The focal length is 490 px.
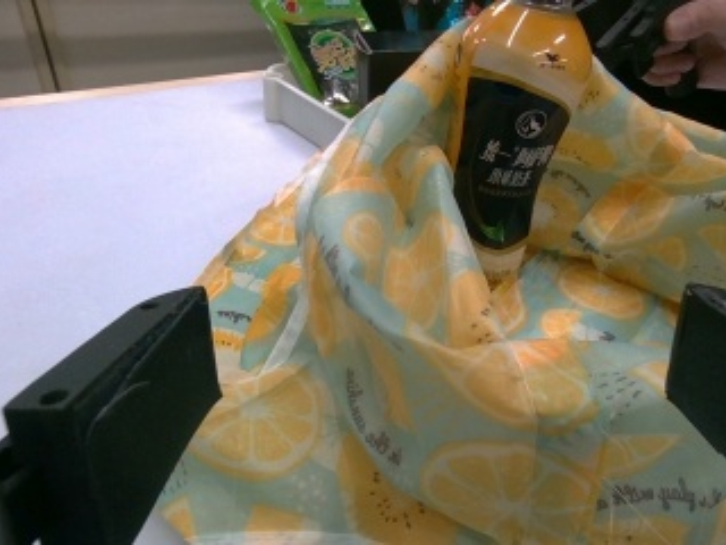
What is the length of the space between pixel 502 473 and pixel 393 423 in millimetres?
30

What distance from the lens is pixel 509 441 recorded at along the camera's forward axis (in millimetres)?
108

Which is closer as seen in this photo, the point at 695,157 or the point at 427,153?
the point at 427,153

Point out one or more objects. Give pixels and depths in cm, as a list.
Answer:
- bag (389,375): 12.3 cm
- bottle (513,137): 20.4 cm

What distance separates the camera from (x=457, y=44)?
0.651 feet

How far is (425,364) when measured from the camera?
4.49 inches

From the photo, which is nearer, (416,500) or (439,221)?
(416,500)

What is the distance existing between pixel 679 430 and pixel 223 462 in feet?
0.404

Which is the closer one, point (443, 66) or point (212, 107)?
point (443, 66)

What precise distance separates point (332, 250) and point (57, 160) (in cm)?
29.0

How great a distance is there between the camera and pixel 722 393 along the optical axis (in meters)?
0.076

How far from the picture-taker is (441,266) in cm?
15.8

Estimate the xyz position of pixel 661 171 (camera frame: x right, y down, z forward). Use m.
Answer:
(0.153, -0.052, 0.242)

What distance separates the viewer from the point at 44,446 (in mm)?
60

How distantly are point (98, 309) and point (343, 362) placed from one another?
150 mm

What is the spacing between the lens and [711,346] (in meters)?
0.078

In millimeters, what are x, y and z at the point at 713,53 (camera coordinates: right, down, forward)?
(266, -166, 356)

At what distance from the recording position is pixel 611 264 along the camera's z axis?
26.9cm
